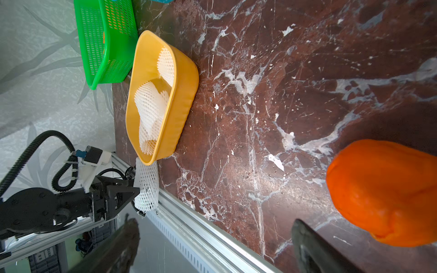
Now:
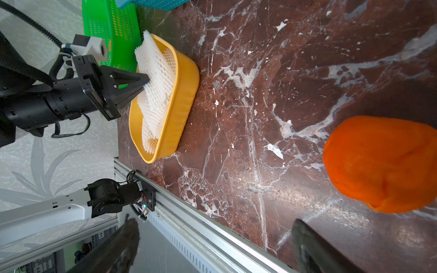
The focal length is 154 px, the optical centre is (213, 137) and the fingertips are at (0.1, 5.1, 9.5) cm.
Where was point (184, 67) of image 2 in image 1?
[182, 69]
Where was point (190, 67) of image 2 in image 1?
[189, 69]
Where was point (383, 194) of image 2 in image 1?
[388, 228]
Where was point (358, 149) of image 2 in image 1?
[366, 181]
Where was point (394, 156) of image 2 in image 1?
[403, 193]
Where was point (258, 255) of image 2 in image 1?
[255, 261]
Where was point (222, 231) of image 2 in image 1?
[220, 235]
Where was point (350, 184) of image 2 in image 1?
[354, 213]
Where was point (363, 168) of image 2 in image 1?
[369, 201]
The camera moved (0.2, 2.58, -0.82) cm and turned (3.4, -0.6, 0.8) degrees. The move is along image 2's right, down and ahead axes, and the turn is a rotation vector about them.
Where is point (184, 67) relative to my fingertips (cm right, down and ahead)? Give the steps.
Match in image 1: (182, 69)
Lens distortion: small
With the camera's turn undone = (182, 69) rotated by (-3.4, 0.6, -0.8) degrees = (184, 80)
Shift in y = 80 - 67 = 13 px
Pixels from centre = 80 - 137 = -57 px
Depth = (focal length × move down - pixels from centre × move ahead) / shift = (154 × 2.58 - (-57) × (-0.82)) / 13 = (397.32 - 46.74) / 13 = 350.58 / 13 = 27.0 cm
Right of the camera ≈ -5.2 cm
Down from the camera ≈ -11.4 cm
Offset = (right, down, depth) - fingertips = (-5.2, -11.4, 27.0) - (0.1, 5.1, 9.5) = (-5.3, -16.5, 17.5) cm
Between the fingers? no
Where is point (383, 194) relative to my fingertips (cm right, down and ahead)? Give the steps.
Match in image 1: (388, 228)
Lens distortion: small
With the camera's turn undone = (388, 228) rotated by (-3.4, 0.6, -0.8) degrees = (400, 239)
Shift in y = 239 - 194 = 45 px
Pixels from centre = 239 - 137 = 102 px
Depth = (focal length × move down - pixels from centre × move ahead) / shift = (154 × 2.58 - 102 × (-0.82)) / 45 = (397.32 - (-83.64)) / 45 = 480.96 / 45 = 10.7 cm
Right of the camera ≈ 11.9 cm
Down from the camera ≈ 3.7 cm
Offset = (right, down, depth) - fingertips = (11.9, 3.7, 10.7) - (0.1, 5.1, 9.5) = (11.8, -1.4, 1.2) cm
Between the fingers? no
